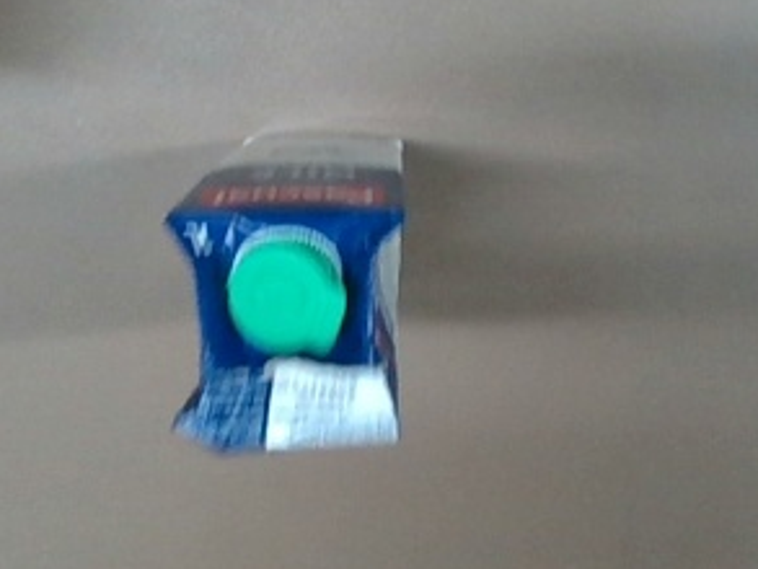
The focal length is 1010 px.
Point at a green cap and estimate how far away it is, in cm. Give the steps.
Location: (283, 278)
Edge pixels: (228, 292), (344, 298)
Span in pixels = sqrt((344 - 228)**2 + (298 - 292)**2) = 116 px
True span ~ 3.3 cm
Depth = focal length * true span / span in pixels = 1010 * 3.3 / 116 = 28.7 cm
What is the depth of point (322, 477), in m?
0.515
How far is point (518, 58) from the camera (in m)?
0.465
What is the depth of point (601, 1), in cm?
45.9
